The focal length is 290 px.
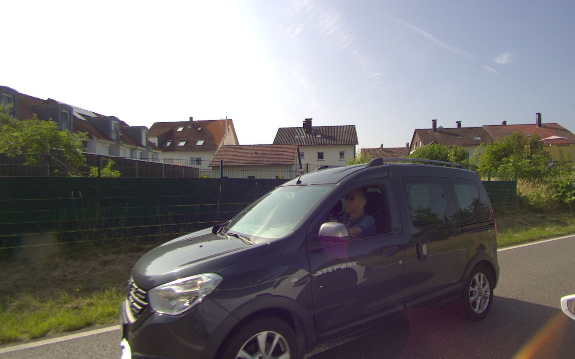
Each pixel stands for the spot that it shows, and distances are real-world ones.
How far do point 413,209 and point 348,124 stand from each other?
4708cm

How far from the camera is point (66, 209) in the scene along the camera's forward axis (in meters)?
5.63

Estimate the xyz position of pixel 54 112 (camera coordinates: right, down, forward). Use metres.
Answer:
(-21.62, -6.13, 27.17)

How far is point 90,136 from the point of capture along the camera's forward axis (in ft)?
98.6

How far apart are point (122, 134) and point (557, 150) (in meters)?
48.9

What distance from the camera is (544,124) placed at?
1882 inches

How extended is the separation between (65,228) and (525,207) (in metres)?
18.3

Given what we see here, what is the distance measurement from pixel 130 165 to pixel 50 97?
1703 centimetres

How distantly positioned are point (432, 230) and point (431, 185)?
527 millimetres

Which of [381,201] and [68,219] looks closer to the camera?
[381,201]

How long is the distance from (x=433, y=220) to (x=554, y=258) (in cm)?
508

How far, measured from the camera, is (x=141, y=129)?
37.8 m

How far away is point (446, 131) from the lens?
4919 centimetres

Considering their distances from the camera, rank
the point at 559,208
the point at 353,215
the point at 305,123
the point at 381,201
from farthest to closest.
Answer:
the point at 305,123
the point at 559,208
the point at 353,215
the point at 381,201

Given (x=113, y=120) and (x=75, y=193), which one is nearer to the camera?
(x=75, y=193)

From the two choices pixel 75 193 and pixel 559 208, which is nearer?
pixel 75 193

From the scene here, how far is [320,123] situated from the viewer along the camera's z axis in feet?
164

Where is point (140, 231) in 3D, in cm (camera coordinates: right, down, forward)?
(-318, 102, 629)

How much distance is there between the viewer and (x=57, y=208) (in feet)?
18.2

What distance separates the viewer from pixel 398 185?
123 inches

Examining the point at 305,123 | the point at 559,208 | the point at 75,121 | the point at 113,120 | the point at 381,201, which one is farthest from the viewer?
the point at 305,123

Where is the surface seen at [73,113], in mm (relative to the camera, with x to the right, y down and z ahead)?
(-22567, -6785, 30720)

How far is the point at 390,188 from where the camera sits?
3.01m
